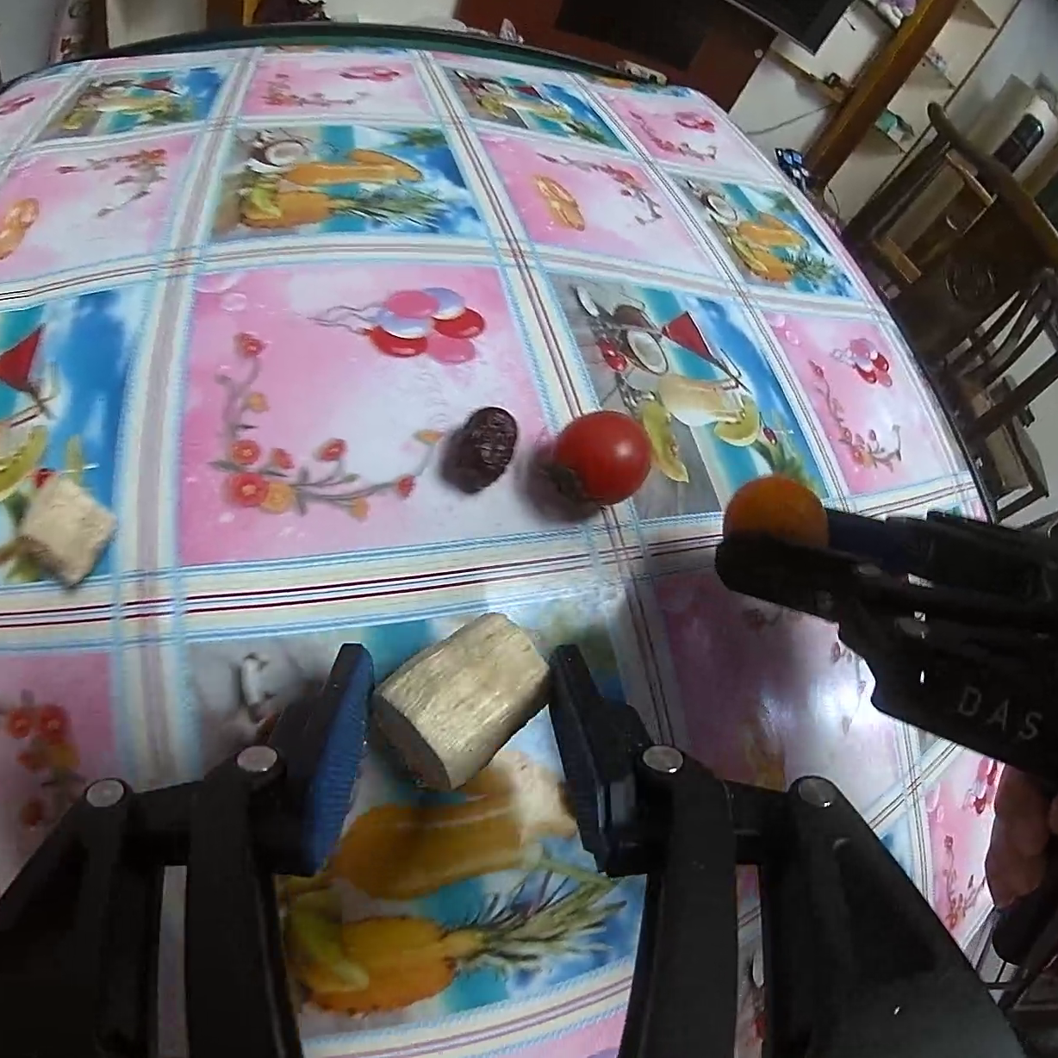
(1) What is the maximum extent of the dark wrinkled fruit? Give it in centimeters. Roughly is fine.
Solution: 3
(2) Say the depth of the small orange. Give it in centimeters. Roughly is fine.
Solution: 14
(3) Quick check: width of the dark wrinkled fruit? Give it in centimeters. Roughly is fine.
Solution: 2
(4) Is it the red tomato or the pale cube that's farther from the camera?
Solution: red tomato
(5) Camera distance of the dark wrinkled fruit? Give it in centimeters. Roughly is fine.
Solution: 15
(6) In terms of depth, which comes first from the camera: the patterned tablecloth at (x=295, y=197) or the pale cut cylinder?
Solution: pale cut cylinder
